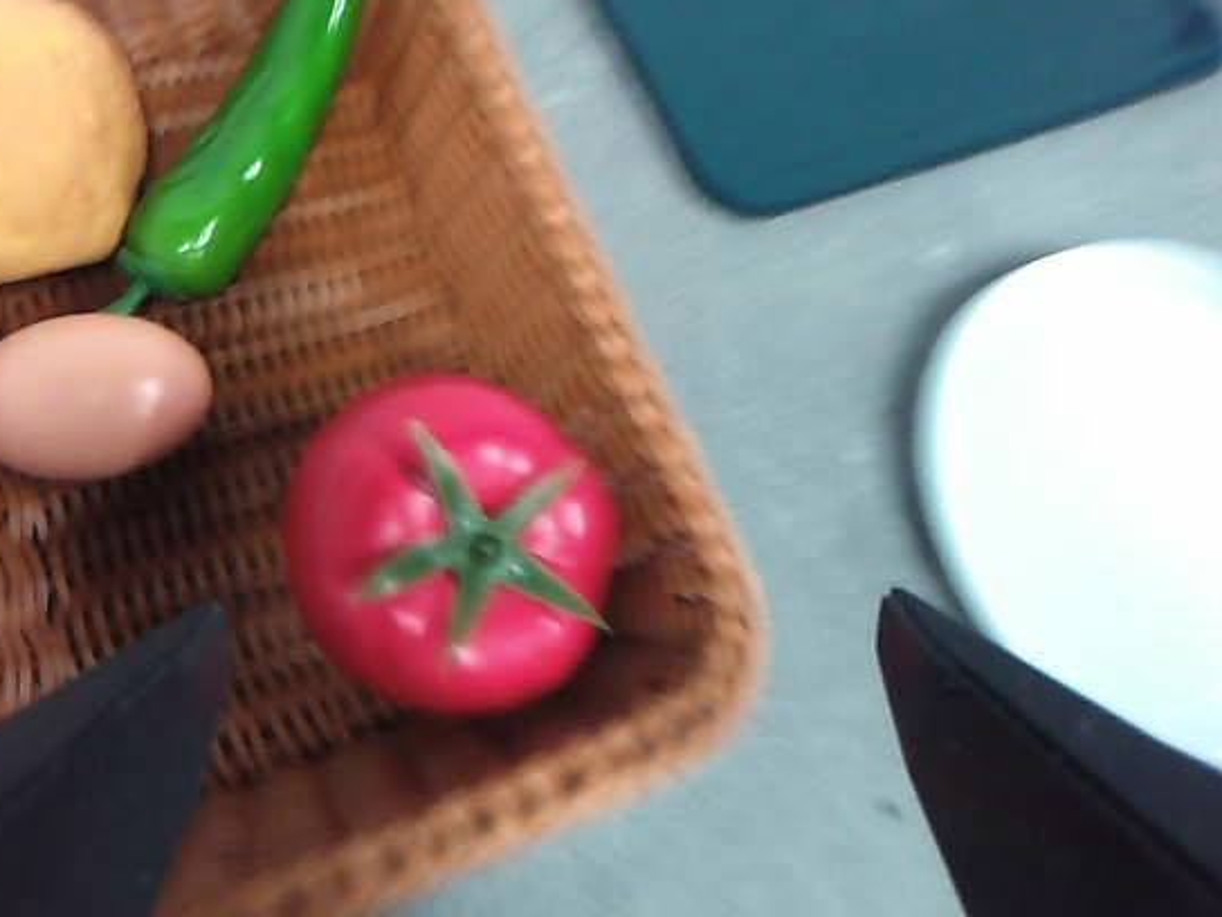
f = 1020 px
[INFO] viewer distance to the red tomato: 0.22 m.
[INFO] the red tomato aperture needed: 0.08 m.
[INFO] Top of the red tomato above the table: 0.08 m.
